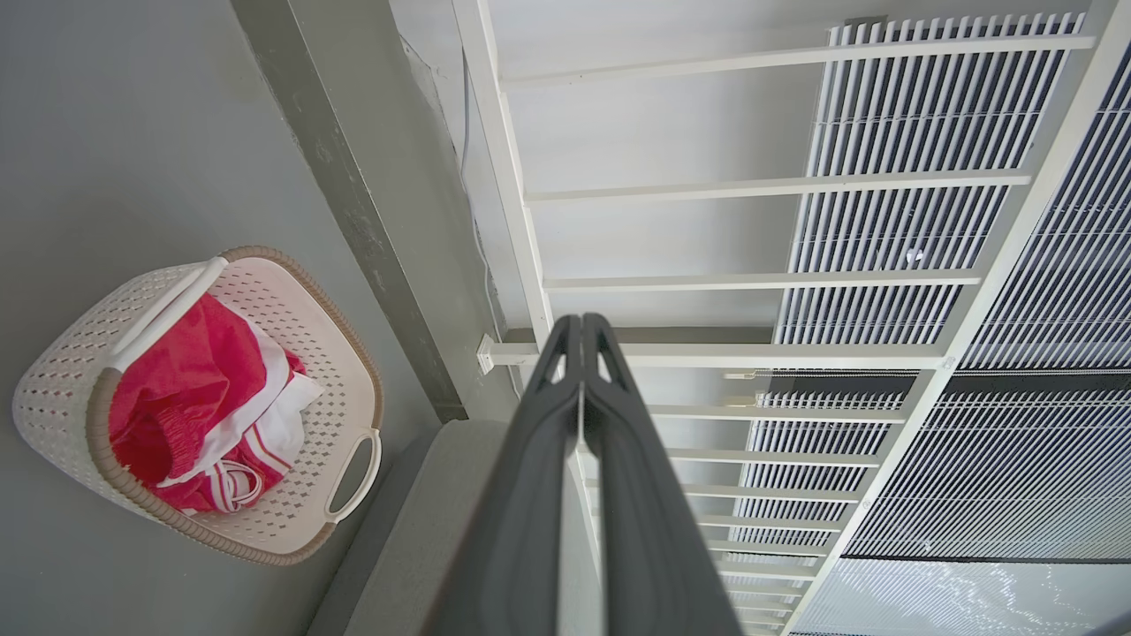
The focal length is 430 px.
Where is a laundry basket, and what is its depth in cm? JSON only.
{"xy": [277, 531], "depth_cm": 43.0}
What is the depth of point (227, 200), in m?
0.49
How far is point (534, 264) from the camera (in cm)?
83.2
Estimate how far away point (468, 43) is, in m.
0.61
